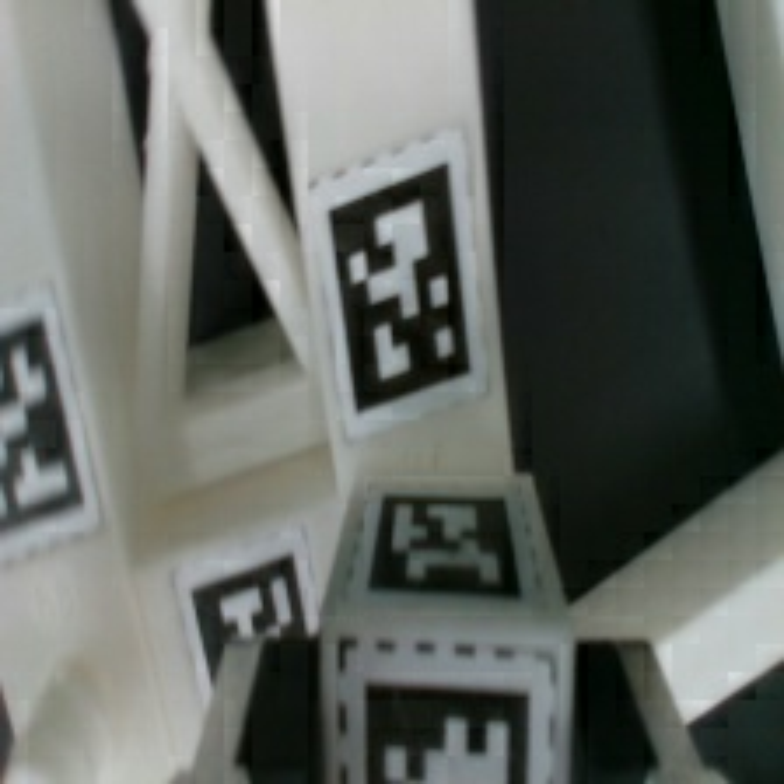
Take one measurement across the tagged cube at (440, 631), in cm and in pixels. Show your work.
Real span ≈ 2.8 cm
Opposite edges: (323, 631), (568, 631)
Span in the image = 568 − 323 = 245 px
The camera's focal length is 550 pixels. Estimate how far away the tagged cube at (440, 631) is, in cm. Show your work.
Depth = focal length × real span ÷ span in the image = 550 × 2.8 ÷ 245 = 6.3 cm
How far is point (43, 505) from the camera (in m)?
0.100
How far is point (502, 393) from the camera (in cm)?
9.2
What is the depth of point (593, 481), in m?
0.197
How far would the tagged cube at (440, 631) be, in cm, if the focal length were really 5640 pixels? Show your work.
Depth = focal length × real span ÷ span in the image = 5640 × 2.8 ÷ 245 = 64.5 cm
